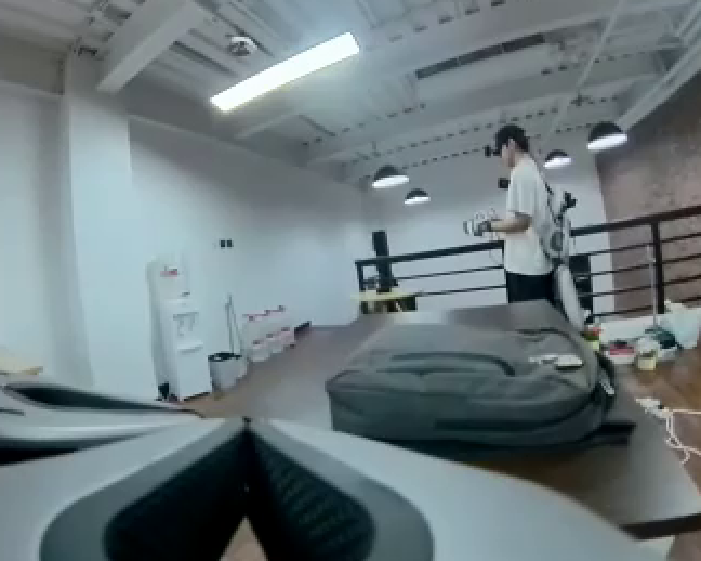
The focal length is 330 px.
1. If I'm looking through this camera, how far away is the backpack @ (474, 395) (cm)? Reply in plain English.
45 cm or so.
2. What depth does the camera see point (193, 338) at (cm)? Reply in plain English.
I'd estimate 250 cm.
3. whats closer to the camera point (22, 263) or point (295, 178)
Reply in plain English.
The nearer one is point (22, 263).
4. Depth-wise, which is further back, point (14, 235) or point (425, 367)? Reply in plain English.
Probably point (14, 235).
